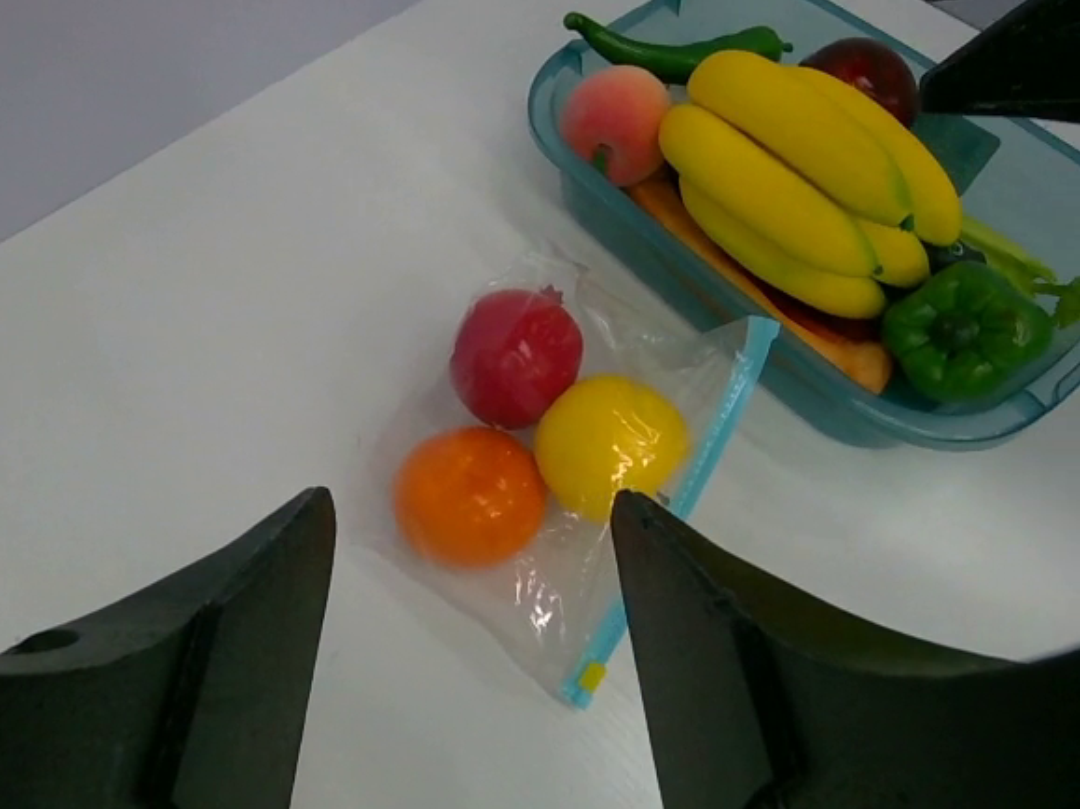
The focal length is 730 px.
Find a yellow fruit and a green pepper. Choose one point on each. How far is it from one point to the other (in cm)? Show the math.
Yellow fruit: at (711, 153), depth ≈ 40.4 cm
Green pepper: at (963, 334), depth ≈ 39.9 cm
Gap in the image plane ≈ 17.2 cm
Depth gap = 40.4 - 39.9 = 0.5 cm
Total distance = √(gap in the image plane² + depth gap²) = √(17.2² + 0.5²) = 17.2 cm
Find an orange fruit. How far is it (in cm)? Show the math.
Position in the image: (470, 493)
Edge pixels: (394, 497), (545, 497)
Size in the image = 545 - 394 = 151 px
Real size ≈ 8.2 cm
Depth = focal length × real size / size in the image = 730 × 8.2 / 151 = 39.6 cm
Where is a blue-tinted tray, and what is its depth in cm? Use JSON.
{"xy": [1026, 191], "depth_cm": 46.3}
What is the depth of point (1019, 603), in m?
0.407
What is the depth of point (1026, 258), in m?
0.471
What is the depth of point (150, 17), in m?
0.497
